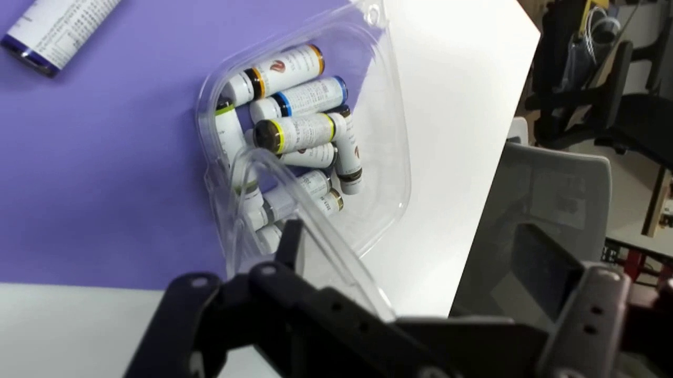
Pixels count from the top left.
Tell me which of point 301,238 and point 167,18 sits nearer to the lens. point 301,238
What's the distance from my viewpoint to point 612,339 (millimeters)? 82 mm
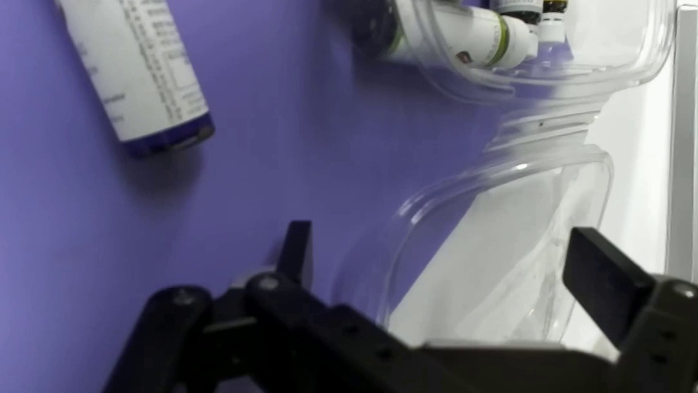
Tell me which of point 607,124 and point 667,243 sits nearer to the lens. point 607,124
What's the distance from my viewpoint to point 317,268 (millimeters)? 179 mm
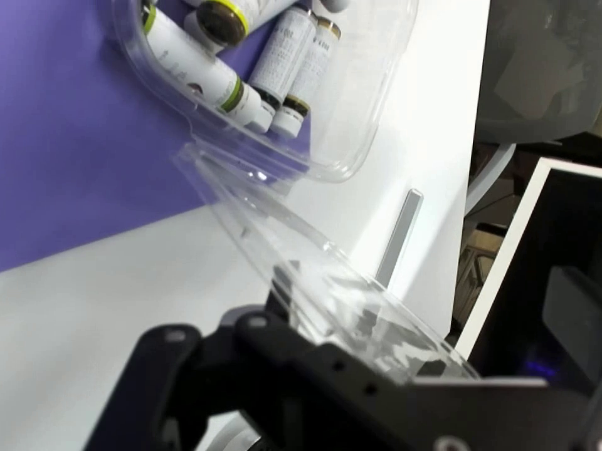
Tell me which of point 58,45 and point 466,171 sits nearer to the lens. point 58,45
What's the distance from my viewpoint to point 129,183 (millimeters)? 249 mm
